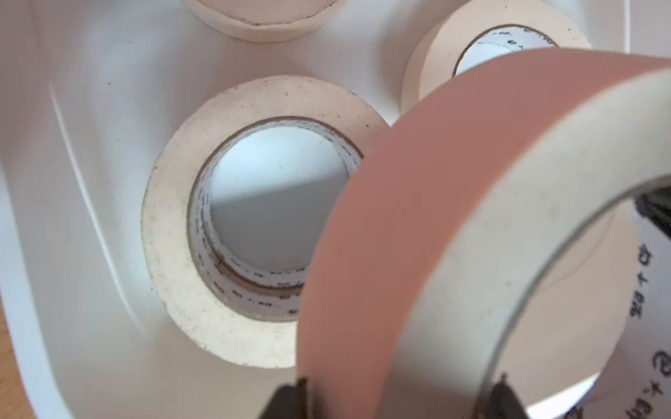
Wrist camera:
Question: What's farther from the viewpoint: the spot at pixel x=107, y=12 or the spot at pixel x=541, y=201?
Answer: The spot at pixel x=107, y=12

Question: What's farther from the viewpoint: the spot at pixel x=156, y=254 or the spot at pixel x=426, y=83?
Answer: The spot at pixel x=426, y=83

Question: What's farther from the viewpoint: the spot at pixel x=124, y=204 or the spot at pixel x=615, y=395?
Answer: The spot at pixel x=124, y=204

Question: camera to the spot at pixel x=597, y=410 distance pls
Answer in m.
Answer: 0.143 meters

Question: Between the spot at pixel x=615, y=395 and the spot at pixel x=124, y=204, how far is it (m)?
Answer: 0.231 meters

